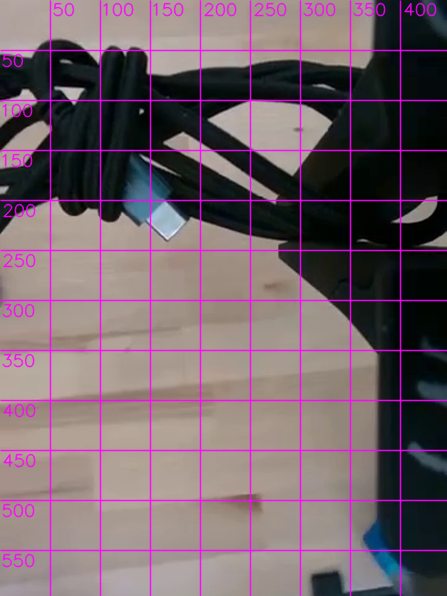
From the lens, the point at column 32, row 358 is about 31.8 centimetres away.
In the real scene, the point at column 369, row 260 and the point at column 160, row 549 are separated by 35.2 centimetres, point to point.
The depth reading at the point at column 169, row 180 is 9.2 centimetres.
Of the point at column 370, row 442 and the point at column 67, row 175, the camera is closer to the point at column 67, row 175.
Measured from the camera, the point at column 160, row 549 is 33.6 centimetres away.
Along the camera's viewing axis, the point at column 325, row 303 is 33.2 centimetres out.
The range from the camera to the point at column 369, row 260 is 6.1 centimetres.
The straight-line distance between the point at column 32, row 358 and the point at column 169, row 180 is 27.4 centimetres.
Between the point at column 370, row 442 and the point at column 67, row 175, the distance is 33.3 centimetres.
